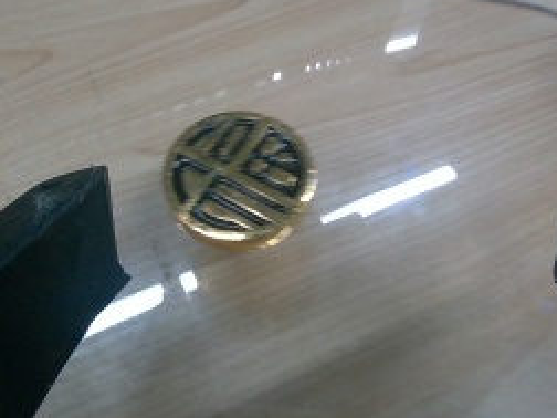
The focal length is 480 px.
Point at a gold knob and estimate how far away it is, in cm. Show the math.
Location: (242, 175)
Edge pixels: (164, 180), (314, 180)
Size in pixels = 314 - 164 = 150 px
Real size: about 3.2 cm
Depth = focal length * real size / size in pixels = 480 * 3.2 / 150 = 10.2 cm
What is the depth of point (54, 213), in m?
0.07
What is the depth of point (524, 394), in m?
0.12
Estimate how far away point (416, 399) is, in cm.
11.4
